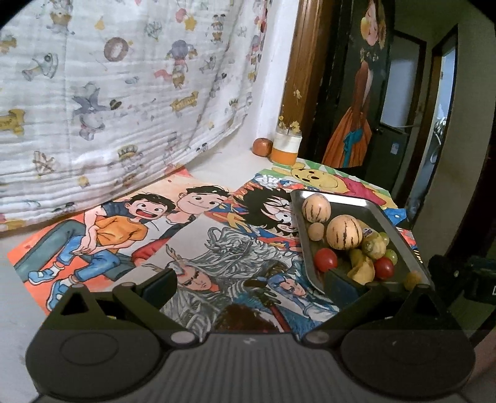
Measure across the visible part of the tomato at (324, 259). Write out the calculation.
Real size ≈ 3.0 cm
Opposite edges: (314, 264), (336, 254)
Size in the image = sqrt((336 - 314)^2 + (264 - 254)^2) = 24 px
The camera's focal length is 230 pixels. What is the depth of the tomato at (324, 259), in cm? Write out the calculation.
Distance from the camera = focal length * real size / size in the image = 230 * 3.0 / 24 = 28.8 cm
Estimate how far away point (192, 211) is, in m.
0.353
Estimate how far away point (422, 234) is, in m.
1.297
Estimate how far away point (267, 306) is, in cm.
20.5
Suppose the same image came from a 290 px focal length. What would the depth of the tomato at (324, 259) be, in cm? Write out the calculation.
Distance from the camera = focal length * real size / size in the image = 290 * 3.0 / 24 = 36.2 cm
